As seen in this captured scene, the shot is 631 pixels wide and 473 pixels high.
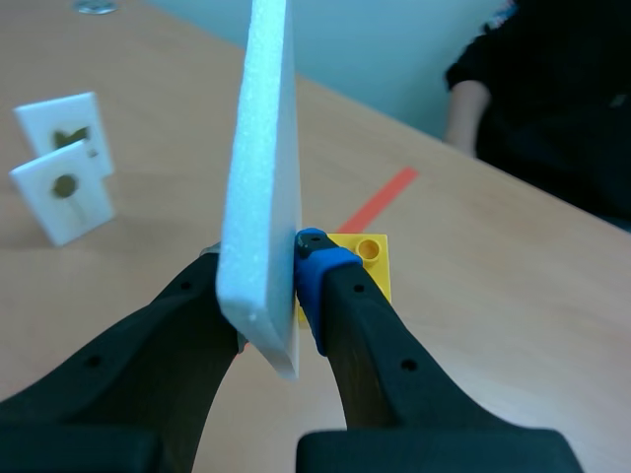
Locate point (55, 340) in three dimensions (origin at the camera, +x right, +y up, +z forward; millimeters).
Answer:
(-201, -80, 288)

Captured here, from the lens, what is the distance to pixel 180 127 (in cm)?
50.5

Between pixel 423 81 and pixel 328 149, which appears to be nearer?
pixel 328 149

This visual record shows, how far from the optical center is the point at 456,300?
378 millimetres

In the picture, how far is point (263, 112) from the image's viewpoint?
0.078m

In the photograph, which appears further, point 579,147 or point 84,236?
point 579,147

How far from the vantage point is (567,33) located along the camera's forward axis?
23.64 inches

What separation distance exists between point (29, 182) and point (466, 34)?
0.966 meters

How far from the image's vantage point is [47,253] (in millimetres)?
340

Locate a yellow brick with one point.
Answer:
(364, 258)

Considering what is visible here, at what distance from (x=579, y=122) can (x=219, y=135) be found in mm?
577

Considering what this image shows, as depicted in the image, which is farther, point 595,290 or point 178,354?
point 595,290

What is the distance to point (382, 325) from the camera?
0.074 m

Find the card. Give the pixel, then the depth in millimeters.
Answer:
[261, 168], 72 millimeters

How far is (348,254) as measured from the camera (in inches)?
4.00

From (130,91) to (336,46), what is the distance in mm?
667

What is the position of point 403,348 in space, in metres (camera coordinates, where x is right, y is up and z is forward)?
(0.015, -0.020, 0.068)

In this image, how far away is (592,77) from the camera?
60.3 cm

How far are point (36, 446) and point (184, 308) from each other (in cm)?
3.9
